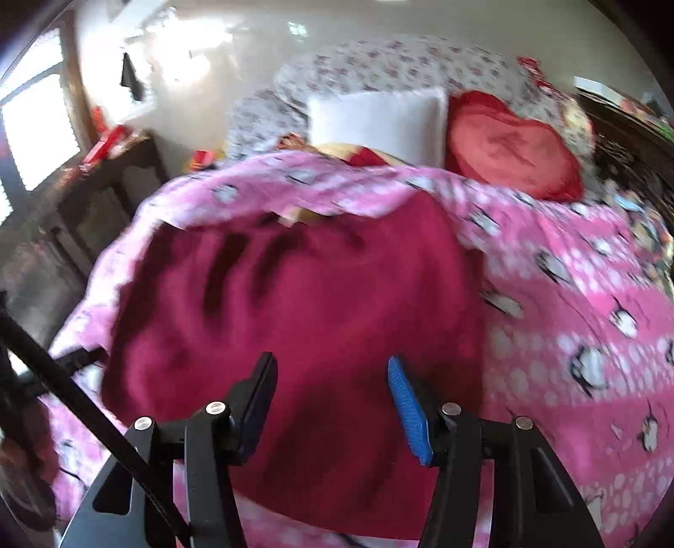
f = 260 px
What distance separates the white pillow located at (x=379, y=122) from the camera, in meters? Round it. 0.56 m
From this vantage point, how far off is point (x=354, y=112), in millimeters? 586 mm
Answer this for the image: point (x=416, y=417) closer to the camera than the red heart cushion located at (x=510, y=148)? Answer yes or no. yes
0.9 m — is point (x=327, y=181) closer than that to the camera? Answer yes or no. yes
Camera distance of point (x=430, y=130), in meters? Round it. 0.55 m
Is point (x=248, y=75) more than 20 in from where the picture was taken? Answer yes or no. yes
